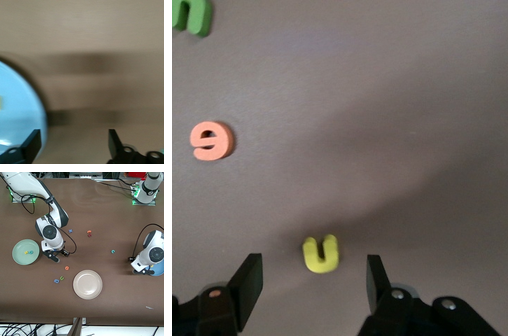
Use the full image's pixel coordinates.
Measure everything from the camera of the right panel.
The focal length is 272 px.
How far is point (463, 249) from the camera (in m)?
0.193
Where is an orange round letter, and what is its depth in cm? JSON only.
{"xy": [212, 139], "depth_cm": 17.9}
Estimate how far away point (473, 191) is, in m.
0.186
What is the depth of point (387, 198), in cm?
18.9
